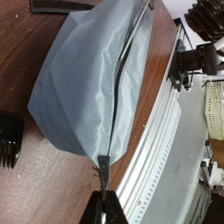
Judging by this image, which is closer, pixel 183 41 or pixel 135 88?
pixel 135 88

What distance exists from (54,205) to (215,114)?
71.1 cm

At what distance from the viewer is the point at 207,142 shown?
67.3cm

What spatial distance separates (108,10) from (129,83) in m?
0.07

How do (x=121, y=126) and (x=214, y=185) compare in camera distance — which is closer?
(x=121, y=126)

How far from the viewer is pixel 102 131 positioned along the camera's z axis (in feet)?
0.28

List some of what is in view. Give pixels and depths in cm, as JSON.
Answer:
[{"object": "pouch", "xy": [88, 79], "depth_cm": 8.8}]

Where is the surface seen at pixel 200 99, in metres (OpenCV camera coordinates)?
(0.390, -0.058, 0.614)

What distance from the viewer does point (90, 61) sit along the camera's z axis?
0.300 feet

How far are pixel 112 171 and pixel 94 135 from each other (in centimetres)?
17.2

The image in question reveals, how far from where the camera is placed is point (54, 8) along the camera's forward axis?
168 mm

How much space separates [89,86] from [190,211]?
0.87 metres

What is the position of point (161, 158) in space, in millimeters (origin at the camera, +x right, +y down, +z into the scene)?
(115, 106, 342)

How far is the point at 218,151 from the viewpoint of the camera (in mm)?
2167

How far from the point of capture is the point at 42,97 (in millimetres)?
113

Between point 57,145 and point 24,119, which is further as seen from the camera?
point 24,119

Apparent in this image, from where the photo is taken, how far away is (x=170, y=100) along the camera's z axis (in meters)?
0.39

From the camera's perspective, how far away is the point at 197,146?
0.57 m
